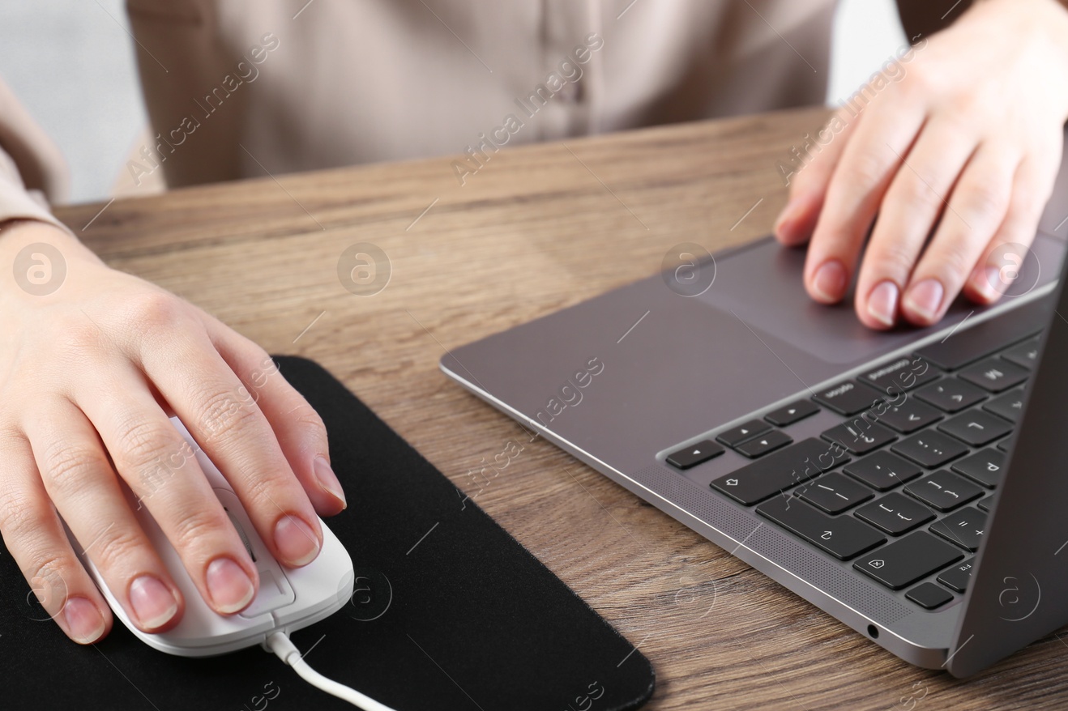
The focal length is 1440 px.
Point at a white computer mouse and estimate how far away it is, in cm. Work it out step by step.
Position in the image: (271, 596)
Edges: (90, 572), (352, 589)
Apparent span = sqrt((352 - 90)**2 + (589 - 572)**2) = 263 px
Actual span ~ 6.9 cm
Distance from the camera = focal length * actual span / apparent span = 1440 * 6.9 / 263 = 37.8 cm
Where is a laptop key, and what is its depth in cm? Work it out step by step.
Position in the image: (779, 470)
Edges: (718, 491), (843, 449)
Apparent span = sqrt((843 - 718)**2 + (491 - 449)**2) = 132 px
Actual span ~ 4.0 cm
Distance from the camera = focal length * actual span / apparent span = 1440 * 4.0 / 132 = 43.6 cm
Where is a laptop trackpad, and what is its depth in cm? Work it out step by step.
Position in the image: (838, 325)
Edges: (703, 302), (1056, 276)
Apparent span = sqrt((1056 - 703)**2 + (302 - 276)**2) = 354 px
Actual span ~ 13.2 cm
Distance from the camera = focal length * actual span / apparent span = 1440 * 13.2 / 354 = 53.7 cm
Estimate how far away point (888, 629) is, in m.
0.38
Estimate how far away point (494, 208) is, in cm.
62.7
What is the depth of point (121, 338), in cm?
43.2
